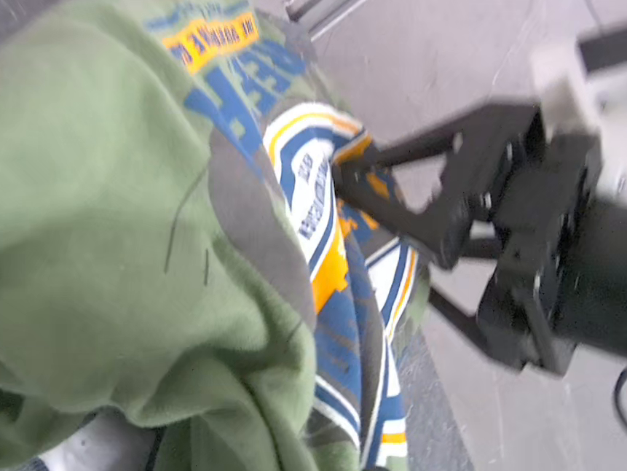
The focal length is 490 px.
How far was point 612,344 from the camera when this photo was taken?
201 millimetres

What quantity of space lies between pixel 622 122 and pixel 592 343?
7.6cm

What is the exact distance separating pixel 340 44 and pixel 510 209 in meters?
0.33

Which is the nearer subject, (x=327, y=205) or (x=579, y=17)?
(x=327, y=205)

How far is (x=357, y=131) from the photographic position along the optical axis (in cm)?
25.3

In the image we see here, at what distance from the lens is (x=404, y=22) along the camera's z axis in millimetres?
455

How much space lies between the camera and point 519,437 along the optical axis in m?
0.46

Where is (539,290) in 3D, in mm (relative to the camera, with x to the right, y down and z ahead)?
(71, 17, 187)

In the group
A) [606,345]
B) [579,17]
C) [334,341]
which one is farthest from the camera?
[579,17]

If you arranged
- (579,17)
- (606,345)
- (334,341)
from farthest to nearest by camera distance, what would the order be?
(579,17), (606,345), (334,341)

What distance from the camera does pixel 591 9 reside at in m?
0.41

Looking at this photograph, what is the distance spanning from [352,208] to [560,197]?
0.07 metres

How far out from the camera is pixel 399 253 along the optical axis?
23.1cm

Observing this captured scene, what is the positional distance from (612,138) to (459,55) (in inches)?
10.09

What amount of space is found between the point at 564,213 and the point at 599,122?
0.150ft

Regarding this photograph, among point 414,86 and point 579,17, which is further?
point 414,86

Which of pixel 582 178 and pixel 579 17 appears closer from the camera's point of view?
pixel 582 178

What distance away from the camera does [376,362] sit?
200mm

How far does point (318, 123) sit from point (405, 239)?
0.07m

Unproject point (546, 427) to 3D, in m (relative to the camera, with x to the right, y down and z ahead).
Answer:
(0.177, 0.144, 0.454)

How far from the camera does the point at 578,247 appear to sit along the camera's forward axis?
200mm

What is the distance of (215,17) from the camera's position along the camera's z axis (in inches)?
7.11

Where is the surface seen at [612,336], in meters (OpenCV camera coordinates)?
(0.097, 0.032, 0.200)
